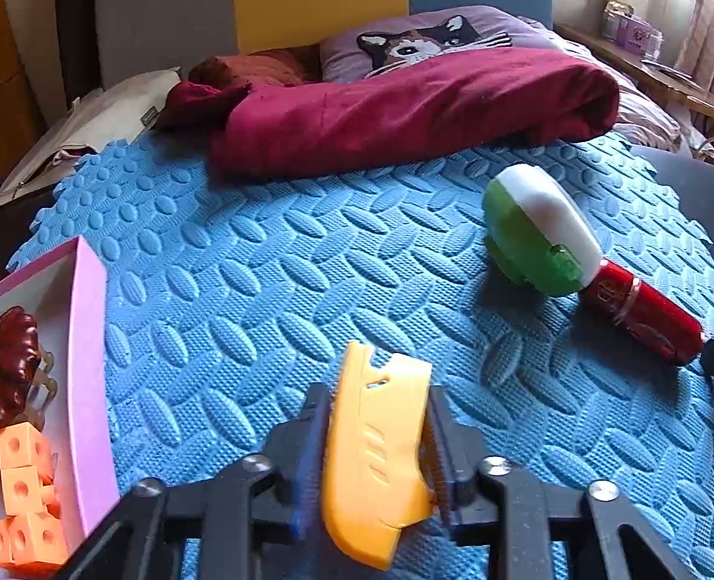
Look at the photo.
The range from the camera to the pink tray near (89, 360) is 12.2 centimetres.
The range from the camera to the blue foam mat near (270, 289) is 16.5 centimetres.
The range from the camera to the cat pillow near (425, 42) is 51.2 centimetres.
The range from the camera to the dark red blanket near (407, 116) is 21.5 centimetres.
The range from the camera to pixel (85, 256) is 14.7 centimetres.
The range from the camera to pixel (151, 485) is 6.7 centimetres.
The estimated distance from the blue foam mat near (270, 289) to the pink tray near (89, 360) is 9.0 centimetres.
